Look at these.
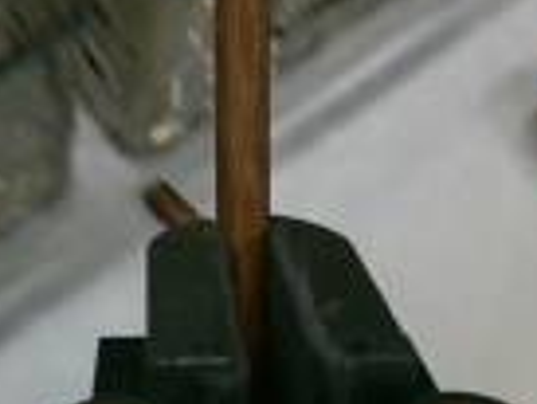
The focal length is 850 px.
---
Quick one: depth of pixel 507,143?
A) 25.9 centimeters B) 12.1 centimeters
A
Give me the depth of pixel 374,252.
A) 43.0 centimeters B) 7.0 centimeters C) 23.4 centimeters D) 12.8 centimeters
C
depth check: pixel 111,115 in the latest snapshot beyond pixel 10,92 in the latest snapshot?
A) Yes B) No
A
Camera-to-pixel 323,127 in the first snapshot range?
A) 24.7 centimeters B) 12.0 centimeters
A
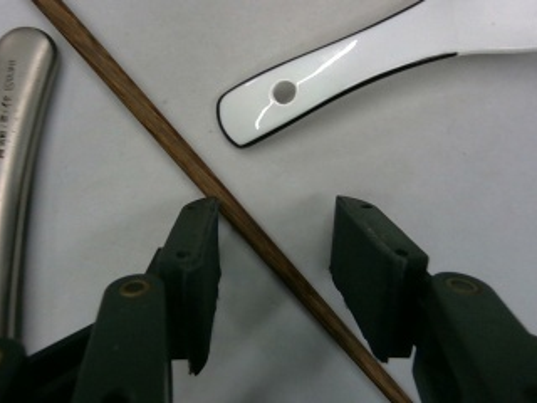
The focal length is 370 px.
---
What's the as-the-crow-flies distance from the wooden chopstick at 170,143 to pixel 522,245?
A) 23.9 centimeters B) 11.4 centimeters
B
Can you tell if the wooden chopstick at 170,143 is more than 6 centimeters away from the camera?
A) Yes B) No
A
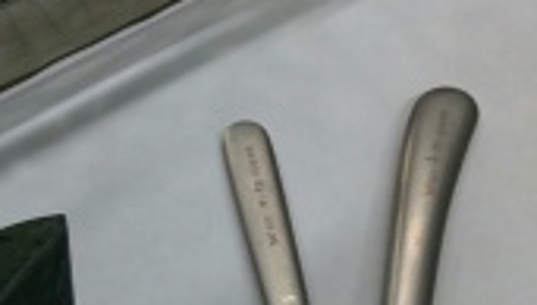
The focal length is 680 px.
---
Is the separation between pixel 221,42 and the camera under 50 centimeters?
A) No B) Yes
B
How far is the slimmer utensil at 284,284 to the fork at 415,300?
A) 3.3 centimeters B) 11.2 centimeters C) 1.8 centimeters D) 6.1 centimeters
A
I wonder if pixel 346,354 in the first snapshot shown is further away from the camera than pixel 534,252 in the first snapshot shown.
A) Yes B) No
B
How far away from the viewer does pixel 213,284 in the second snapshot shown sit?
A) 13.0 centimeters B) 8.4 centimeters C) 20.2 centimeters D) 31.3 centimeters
B
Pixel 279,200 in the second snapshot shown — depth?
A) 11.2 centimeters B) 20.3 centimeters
A
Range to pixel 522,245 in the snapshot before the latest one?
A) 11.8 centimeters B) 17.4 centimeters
A
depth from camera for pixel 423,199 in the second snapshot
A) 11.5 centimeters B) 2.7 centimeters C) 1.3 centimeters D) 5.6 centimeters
A
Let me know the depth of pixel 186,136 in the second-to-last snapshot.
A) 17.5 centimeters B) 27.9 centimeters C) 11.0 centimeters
C
